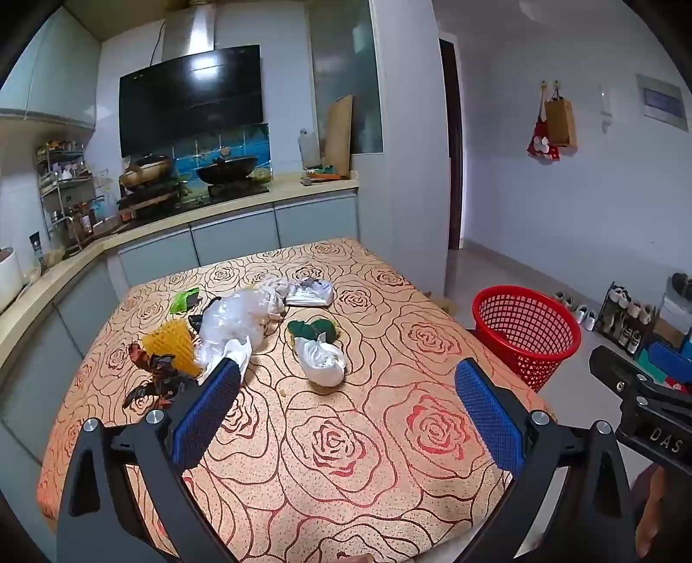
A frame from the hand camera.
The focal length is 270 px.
The distance from the camera to pixel x=143, y=331 comes out to 38.8 centimetres.
The vector from the white packet @ x=309, y=292 to the rose-patterned table @ x=346, y=455 has a length of 27.4 centimetres.
The z-distance from the camera to the kitchen counter @ x=195, y=217 is 92.1 centimetres.
Of the white packet @ x=309, y=292 and the green wad @ x=312, y=330, the camera is farther from the white packet.
